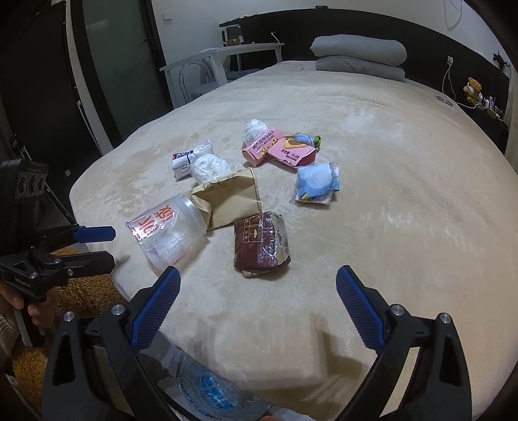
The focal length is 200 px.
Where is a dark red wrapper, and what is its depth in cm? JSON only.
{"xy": [261, 241], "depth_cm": 19.0}
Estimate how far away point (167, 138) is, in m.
0.45
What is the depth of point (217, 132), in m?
0.40
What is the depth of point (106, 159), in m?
0.49
